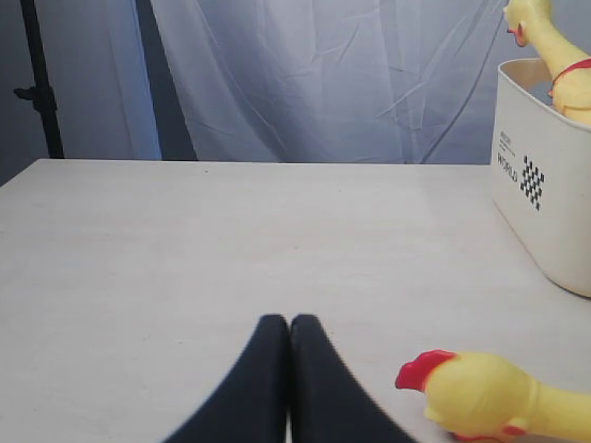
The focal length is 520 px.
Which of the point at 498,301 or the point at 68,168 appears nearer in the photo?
the point at 498,301

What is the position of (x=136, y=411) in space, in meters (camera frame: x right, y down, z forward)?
(-0.105, 0.125, 0.349)

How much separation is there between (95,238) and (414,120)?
50.5 centimetres

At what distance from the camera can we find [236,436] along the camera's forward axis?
2.78 inches

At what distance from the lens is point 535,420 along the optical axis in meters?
0.300

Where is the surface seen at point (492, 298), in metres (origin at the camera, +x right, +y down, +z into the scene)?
(0.163, 0.064, 0.445)

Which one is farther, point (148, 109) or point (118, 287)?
point (148, 109)

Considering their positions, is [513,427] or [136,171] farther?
[136,171]

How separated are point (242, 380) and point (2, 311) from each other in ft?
1.419

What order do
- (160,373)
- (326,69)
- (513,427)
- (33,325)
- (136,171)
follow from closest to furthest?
1. (513,427)
2. (160,373)
3. (33,325)
4. (136,171)
5. (326,69)

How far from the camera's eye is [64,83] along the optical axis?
1000 millimetres

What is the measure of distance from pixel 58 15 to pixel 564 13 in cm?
81.6

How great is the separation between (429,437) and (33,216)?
478 millimetres

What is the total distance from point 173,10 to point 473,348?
0.713 metres

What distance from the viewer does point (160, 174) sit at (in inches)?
26.94

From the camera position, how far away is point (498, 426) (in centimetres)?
30.6

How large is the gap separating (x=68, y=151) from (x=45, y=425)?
82.8cm

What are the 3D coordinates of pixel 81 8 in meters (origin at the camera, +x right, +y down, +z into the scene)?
(-0.381, -0.381, 0.931)

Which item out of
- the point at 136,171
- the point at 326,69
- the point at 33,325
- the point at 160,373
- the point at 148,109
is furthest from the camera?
the point at 148,109

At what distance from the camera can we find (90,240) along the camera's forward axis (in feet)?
1.774

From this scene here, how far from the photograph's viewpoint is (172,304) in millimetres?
445

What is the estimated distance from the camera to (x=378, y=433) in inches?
2.86

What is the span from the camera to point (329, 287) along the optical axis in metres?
0.461
